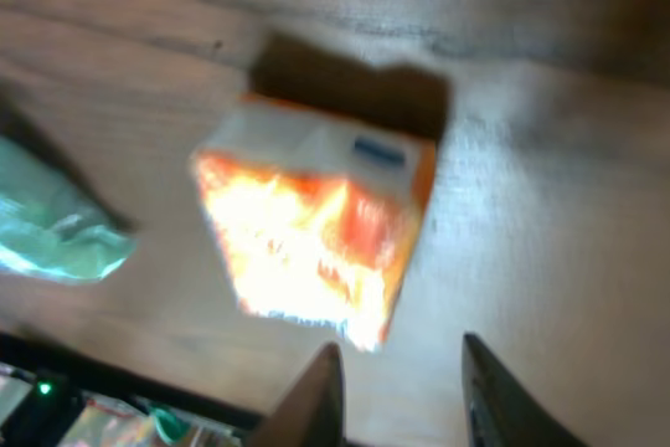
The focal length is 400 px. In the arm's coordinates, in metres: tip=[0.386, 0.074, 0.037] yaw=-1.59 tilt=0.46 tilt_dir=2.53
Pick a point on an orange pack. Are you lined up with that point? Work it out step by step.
Orange pack: at (314, 236)
Spot straight below the gripper: (432, 226)
Offset right in the image ≈ -0.023 m
Offset up in the image ≈ 0.022 m (as if seen from straight overhead; perspective puts the point's pixel below the landing spot)
Image right, in the arm's axes = (cos(yaw), sin(yaw)) = (cos(-1.59), sin(-1.59)) = (-0.019, -1.000)
Image up, in the arm's axes = (-sin(yaw), cos(yaw)) = (1.000, -0.019)
Move = offset right * image right + offset up * image up = -0.023 * (-0.019, -1.000) + 0.022 * (1.000, -0.019) = (0.022, 0.023) m
Target = tip + move = (0.386, 0.074) + (0.022, 0.023) = (0.408, 0.097) m
Distance to move = sqrt(0.022^2 + 0.023^2) = 0.032 m
Lined up (within 0.02 m)? 0.032 >= 0.02, so no
